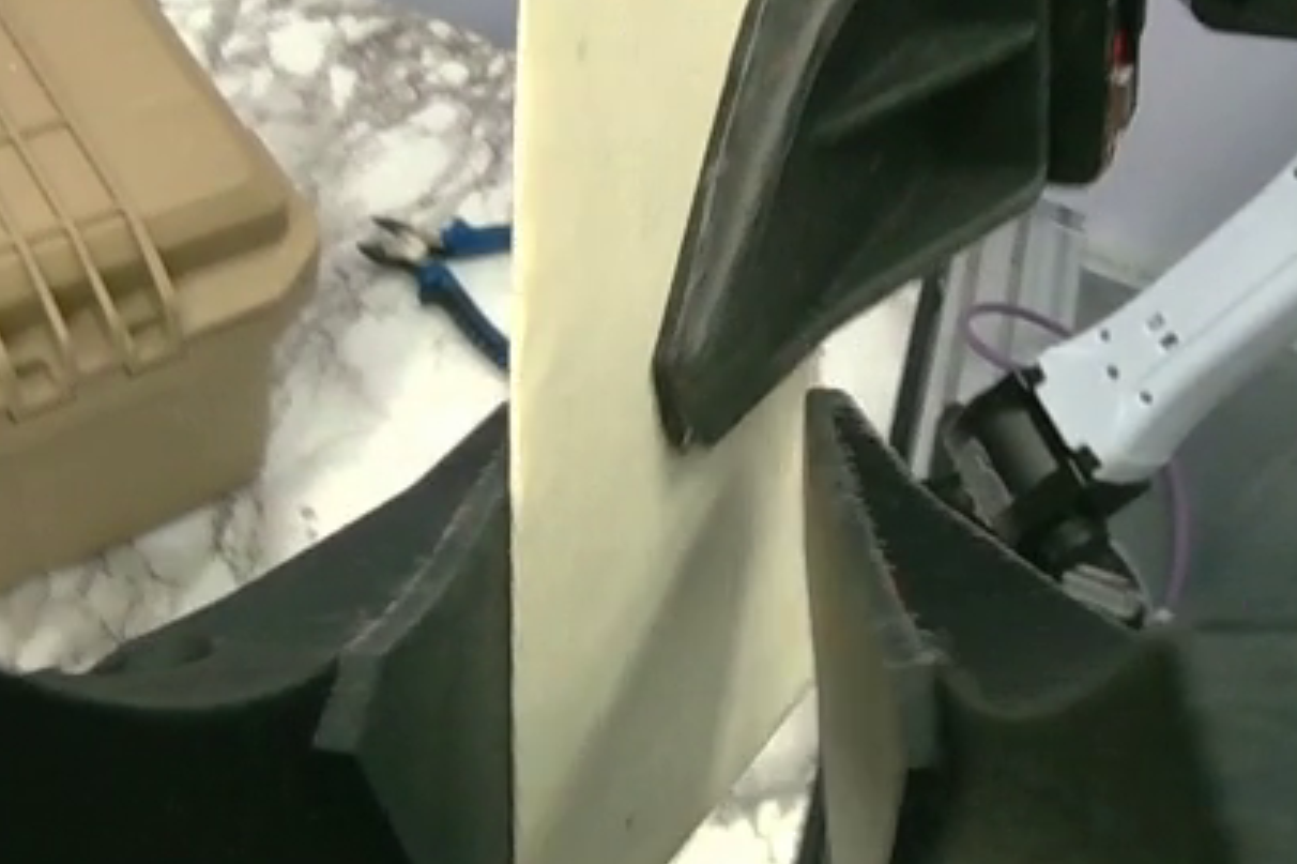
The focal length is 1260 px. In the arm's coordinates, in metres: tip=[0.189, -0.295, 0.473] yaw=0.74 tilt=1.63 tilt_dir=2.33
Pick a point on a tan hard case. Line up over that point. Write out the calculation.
Tan hard case: pixel (4, 367)
Spot straight below the gripper: (682, 415)
Error right in the picture ≈ -0.176 m
Error up in the picture ≈ 0.163 m
Picture right, in the arm's axes = (cos(yaw), sin(yaw)) = (cos(0.74), sin(0.74)) = (0.738, 0.674)
Picture up, in the arm's axes = (-sin(yaw), cos(yaw)) = (-0.674, 0.738)
Move = error right × picture right + error up × picture up = -0.176 × (0.738, 0.674) + 0.163 × (-0.674, 0.738) = (-0.240, 0.002) m
Goal = tip + move = (0.189, -0.295) + (-0.240, 0.002) = (-0.051, -0.293) m
Length of the move = √((-0.240)² + 0.002²) = 0.240 m
Lined up to begin with (within 0.02 m)? 0.240 ≥ 0.02, so no
